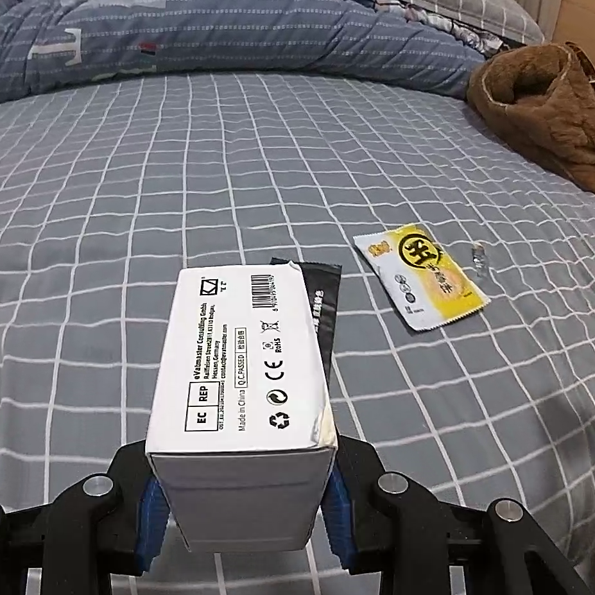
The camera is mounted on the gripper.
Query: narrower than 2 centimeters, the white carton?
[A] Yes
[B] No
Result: B
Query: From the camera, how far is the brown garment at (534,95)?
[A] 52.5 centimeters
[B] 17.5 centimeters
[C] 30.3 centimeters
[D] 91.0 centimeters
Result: A
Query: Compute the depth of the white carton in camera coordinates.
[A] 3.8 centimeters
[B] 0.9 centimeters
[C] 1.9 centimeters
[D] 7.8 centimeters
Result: D
